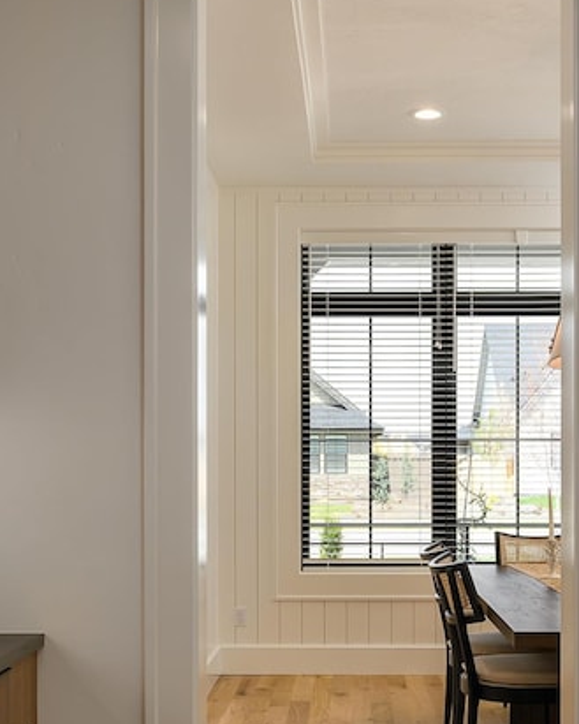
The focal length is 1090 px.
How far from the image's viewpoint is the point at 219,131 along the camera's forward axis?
5.44m

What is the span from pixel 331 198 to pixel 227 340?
1035mm

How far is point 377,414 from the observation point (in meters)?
6.53

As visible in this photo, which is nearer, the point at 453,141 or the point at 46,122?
the point at 46,122

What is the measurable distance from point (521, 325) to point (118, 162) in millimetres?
4460

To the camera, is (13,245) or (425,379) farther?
(425,379)

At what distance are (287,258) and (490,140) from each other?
135cm

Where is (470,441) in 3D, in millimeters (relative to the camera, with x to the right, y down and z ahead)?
(1072, 474, 6499)

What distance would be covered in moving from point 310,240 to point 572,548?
14.4ft

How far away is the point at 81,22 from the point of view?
251 cm

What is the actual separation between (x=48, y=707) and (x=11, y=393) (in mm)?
705

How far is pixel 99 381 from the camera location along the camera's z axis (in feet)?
7.94

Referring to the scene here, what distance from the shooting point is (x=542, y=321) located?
657 cm

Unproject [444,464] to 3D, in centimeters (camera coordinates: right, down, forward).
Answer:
(92, 61, 649)

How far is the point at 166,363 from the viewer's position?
2.41 metres

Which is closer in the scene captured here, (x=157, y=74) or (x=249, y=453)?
(x=157, y=74)

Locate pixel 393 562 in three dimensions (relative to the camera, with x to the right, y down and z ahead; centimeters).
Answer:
(62, 119, 641)

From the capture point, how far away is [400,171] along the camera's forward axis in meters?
6.27

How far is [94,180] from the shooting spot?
8.09 ft

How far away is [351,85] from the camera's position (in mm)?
5053

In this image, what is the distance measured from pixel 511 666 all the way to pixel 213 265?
3255mm
